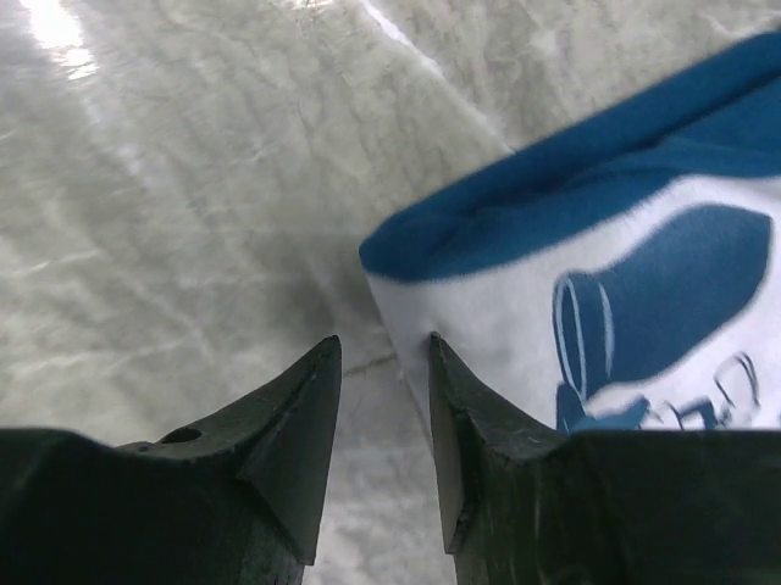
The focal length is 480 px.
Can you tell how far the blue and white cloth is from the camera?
12.9 centimeters
